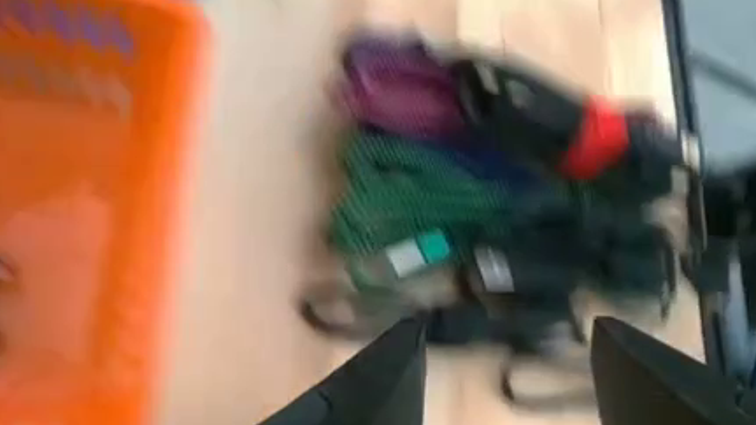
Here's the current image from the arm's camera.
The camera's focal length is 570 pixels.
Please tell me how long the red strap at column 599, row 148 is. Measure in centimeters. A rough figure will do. 3
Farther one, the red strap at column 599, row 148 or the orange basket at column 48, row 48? red strap
